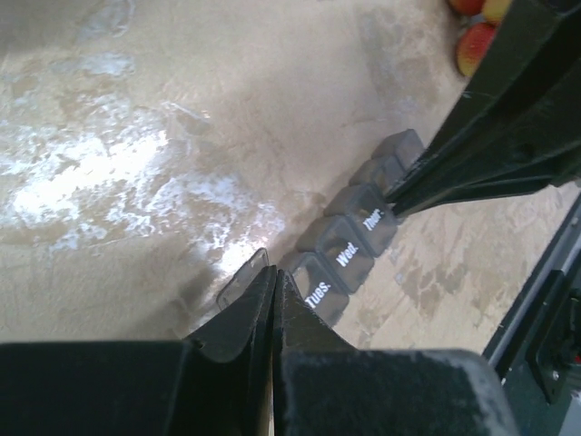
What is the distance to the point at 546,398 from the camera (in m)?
0.363

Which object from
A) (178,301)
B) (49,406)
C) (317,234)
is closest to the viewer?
(49,406)

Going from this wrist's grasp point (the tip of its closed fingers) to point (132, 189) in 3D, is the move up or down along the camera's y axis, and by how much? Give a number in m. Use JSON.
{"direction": "up", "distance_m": 0.038}

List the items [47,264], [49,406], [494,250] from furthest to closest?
[494,250] > [47,264] > [49,406]

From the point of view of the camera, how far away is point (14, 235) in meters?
0.130

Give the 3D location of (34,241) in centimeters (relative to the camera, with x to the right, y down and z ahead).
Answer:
(-9.9, 0.8, 13.3)

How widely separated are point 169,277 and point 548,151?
0.539ft

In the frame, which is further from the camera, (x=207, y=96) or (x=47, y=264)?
(x=207, y=96)

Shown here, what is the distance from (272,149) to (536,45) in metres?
0.124

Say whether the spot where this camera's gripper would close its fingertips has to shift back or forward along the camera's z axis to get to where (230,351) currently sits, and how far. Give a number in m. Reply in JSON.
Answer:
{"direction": "back", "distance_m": 0.078}

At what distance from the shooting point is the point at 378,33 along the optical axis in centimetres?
24.9

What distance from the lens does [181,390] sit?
0.033 metres

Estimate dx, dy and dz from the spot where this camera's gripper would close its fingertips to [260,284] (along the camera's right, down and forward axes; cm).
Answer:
(-0.4, -0.2, -2.5)

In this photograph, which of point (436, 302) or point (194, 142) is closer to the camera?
point (194, 142)

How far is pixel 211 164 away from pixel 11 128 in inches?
3.10

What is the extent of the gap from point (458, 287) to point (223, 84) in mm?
242

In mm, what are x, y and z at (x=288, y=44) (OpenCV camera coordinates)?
(-5, -102, 204)

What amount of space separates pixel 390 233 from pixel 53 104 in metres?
0.180

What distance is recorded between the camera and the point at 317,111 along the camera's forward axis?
0.703 ft

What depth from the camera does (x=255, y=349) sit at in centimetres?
7.4

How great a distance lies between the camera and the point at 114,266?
0.487ft

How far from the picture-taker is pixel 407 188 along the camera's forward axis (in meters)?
0.191

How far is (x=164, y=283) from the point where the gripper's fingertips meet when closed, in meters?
0.053

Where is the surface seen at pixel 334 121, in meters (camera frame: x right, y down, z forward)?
(0.024, -0.062, 0.222)

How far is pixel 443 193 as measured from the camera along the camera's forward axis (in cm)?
17.5

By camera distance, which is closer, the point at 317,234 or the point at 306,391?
the point at 306,391

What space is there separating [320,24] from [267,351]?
0.208m
